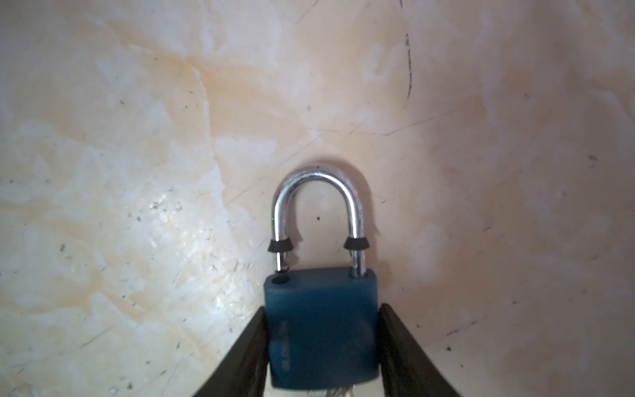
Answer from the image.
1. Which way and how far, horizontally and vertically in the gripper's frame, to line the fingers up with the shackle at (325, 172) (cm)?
right: 0.3 cm and up: 5.5 cm
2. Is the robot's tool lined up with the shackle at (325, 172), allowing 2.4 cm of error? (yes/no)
no
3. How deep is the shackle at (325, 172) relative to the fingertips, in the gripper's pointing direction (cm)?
2.1 cm
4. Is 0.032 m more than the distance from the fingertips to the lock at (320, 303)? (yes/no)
yes
